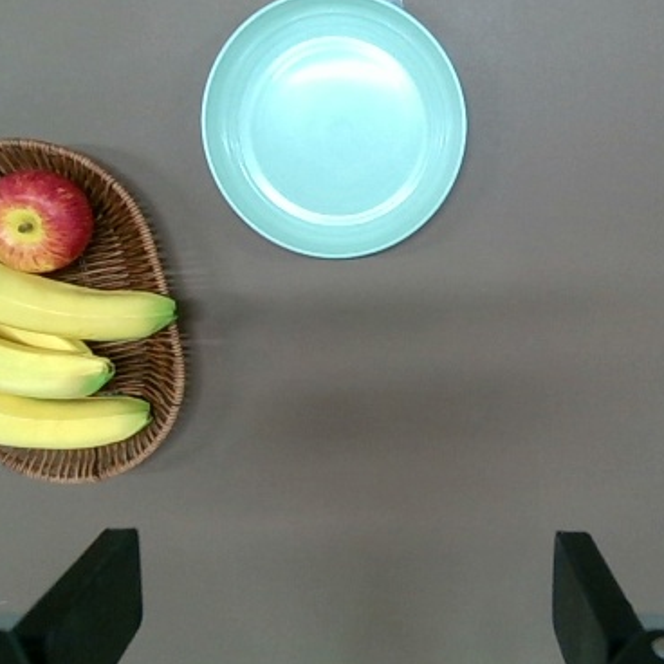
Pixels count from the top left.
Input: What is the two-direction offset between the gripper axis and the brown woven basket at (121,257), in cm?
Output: 20.6 cm left / 4.8 cm up.
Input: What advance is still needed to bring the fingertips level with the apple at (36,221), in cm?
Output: 33.8 cm.
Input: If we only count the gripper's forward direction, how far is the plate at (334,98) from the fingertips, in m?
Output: 0.385 m.
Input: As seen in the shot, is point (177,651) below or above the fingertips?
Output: Below.
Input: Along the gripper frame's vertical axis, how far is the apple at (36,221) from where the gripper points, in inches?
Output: 3.0 in up.
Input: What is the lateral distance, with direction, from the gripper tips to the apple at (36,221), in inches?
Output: 9.6 in left.
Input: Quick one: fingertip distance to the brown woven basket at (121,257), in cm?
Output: 44.7 cm.
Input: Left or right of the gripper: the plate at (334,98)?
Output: Left.
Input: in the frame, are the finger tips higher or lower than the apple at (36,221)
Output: Lower.
